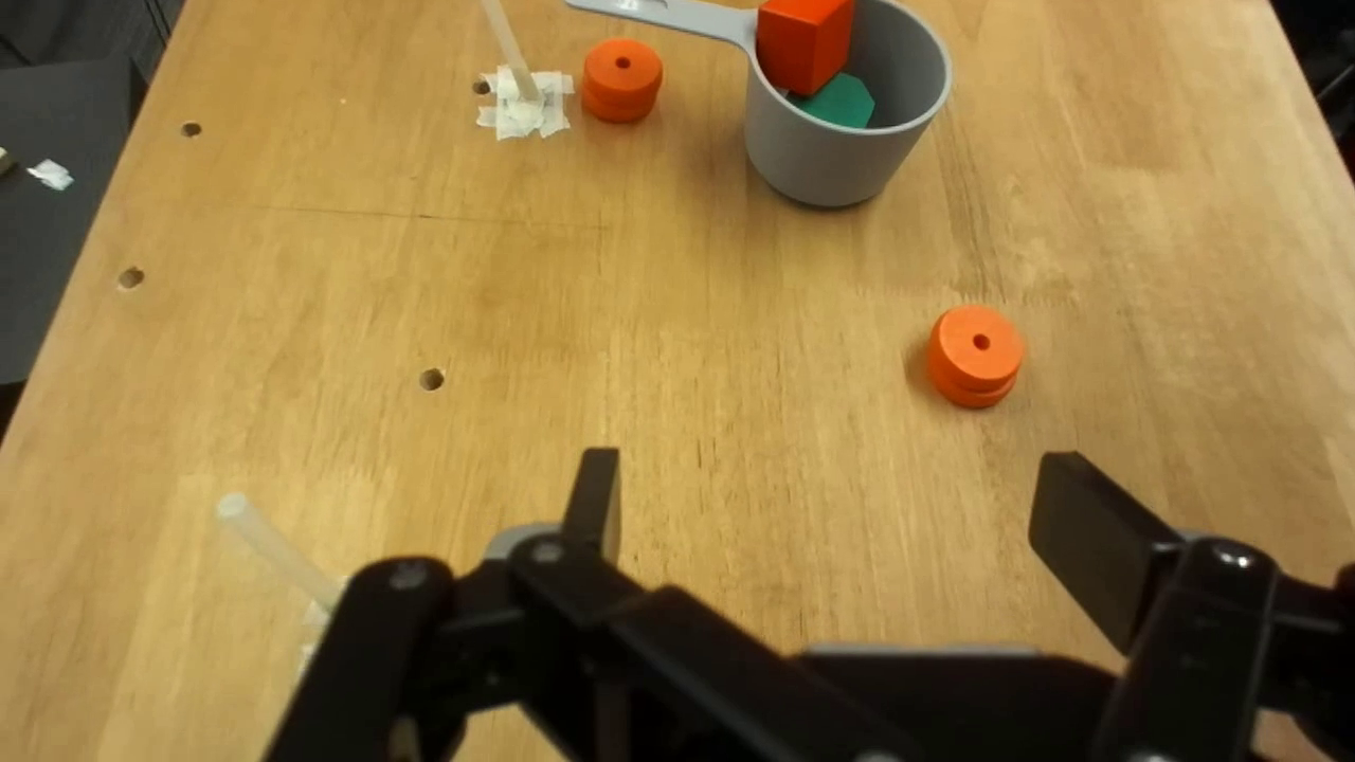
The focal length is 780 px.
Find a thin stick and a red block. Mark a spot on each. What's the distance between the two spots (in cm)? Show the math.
Thin stick: pixel (237, 511), depth ≈ 18.6 cm
Red block: pixel (820, 40), depth ≈ 31.5 cm
Difference in the image plane ≈ 23.5 cm
Depth difference = 31.5 − 18.6 = 12.9 cm
Total distance = √(difference in the image plane² + depth difference²) = √(23.5² + 12.9²) = 26.8 cm
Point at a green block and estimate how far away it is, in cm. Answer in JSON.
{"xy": [839, 104], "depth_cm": 33.9}
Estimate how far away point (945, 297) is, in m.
0.349
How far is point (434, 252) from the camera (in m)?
0.336
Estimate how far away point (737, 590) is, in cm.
28.5
